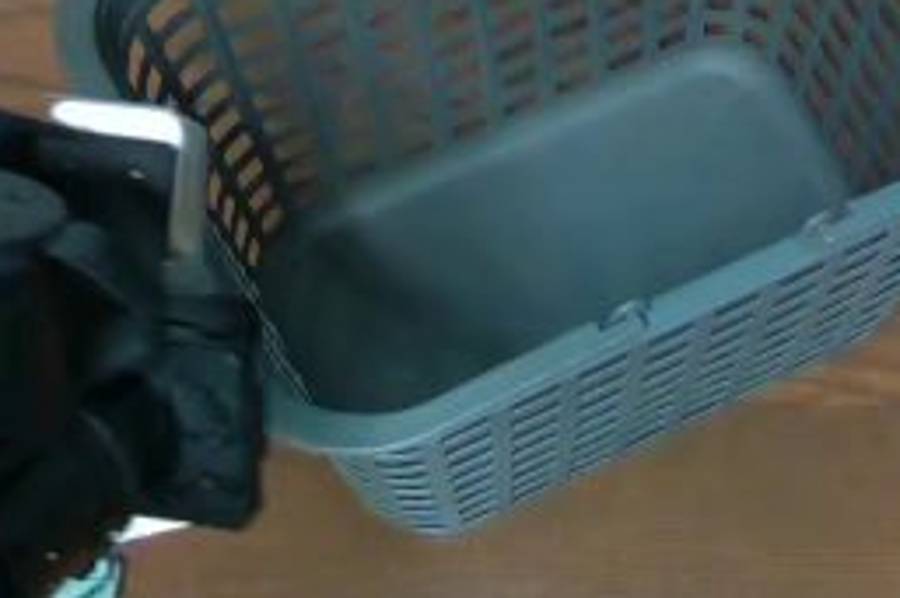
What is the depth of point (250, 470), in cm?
51.1
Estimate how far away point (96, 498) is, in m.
0.46
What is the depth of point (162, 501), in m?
0.52
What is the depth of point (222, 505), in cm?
51.5
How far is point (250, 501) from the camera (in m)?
0.52
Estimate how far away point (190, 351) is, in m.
0.49
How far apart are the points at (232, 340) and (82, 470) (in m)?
0.07
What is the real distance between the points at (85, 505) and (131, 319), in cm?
7.4
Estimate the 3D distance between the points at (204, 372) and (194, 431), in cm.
2.2
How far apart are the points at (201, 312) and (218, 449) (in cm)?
4.4
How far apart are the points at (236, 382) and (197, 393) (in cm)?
1.4
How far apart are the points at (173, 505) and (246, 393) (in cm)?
5.1
